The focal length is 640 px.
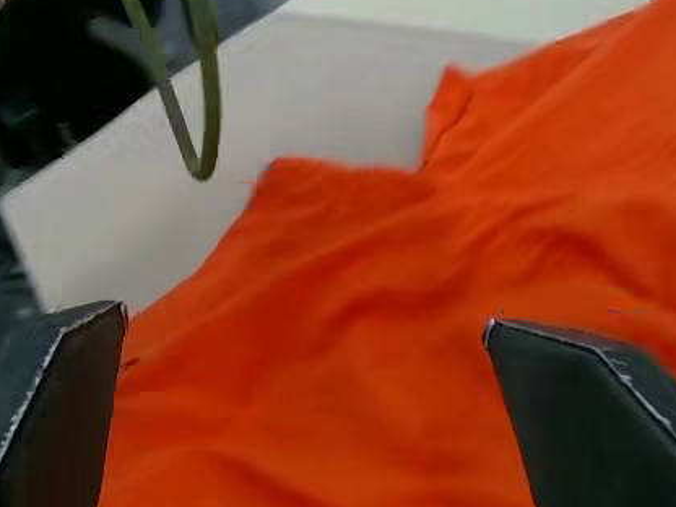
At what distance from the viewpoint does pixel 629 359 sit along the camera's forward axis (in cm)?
7.7

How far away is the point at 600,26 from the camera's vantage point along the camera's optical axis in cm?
39.3

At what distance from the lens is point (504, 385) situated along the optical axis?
104 mm

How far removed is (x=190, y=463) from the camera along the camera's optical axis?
257 mm

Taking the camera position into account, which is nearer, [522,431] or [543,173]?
[522,431]

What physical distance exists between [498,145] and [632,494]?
283mm

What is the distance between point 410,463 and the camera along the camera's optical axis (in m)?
0.221

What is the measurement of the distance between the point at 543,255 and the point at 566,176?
57 mm

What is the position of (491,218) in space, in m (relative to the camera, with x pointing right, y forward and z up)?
(0.066, 0.289, 0.015)

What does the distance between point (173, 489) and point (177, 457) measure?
0.053ft

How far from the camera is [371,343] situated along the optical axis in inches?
10.84

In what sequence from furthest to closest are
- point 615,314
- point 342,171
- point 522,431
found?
point 342,171, point 615,314, point 522,431

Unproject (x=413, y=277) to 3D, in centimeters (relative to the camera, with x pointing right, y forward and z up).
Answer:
(3.2, 28.7, -1.0)

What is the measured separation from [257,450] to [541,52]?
289 mm

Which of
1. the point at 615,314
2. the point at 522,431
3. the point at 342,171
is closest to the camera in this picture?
the point at 522,431

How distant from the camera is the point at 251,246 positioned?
1.191ft

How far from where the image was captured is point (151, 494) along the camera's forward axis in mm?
248

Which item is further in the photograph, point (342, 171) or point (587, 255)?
point (342, 171)

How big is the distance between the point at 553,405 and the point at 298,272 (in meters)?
0.232

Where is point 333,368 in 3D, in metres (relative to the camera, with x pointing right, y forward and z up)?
(-0.002, 0.274, -0.049)

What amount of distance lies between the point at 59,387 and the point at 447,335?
0.208 meters

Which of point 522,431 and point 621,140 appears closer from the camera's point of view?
point 522,431

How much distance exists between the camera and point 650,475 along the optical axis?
0.067m
